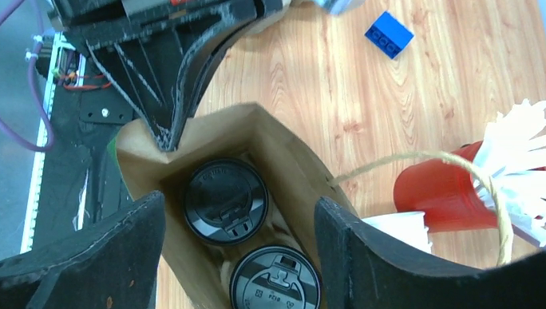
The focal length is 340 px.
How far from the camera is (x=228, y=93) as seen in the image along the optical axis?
20.19 inches

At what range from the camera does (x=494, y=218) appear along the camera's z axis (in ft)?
1.287

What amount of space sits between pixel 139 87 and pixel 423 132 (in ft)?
1.625

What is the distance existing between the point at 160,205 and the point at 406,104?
0.526 metres

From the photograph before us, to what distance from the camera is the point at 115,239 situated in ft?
0.306

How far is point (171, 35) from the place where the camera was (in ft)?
0.537

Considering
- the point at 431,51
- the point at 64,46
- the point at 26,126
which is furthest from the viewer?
the point at 431,51

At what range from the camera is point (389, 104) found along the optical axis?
0.572 m

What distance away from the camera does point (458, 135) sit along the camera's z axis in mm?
588

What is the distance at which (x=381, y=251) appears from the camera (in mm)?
84

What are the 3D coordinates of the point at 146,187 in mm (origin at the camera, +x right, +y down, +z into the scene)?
(-99, 26, 262)

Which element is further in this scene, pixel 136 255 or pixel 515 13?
pixel 515 13

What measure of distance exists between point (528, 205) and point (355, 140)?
0.823ft

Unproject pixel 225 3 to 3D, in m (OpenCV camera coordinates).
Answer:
(-0.020, -0.062, 0.140)

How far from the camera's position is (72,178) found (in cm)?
42.8

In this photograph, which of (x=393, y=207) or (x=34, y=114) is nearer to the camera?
(x=34, y=114)

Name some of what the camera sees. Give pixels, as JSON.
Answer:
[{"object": "takeout coffee", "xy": [225, 201]}]

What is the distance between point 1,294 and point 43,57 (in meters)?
0.518
